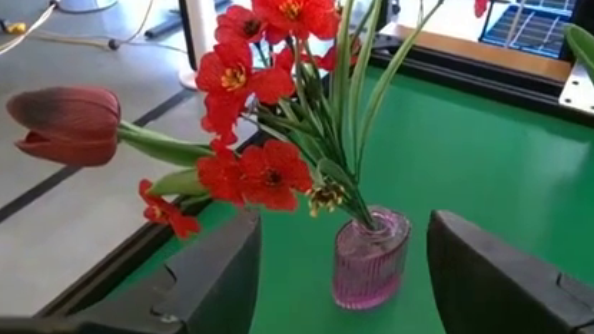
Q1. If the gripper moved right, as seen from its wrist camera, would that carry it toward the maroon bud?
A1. No

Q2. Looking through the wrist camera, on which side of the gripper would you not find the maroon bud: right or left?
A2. Right

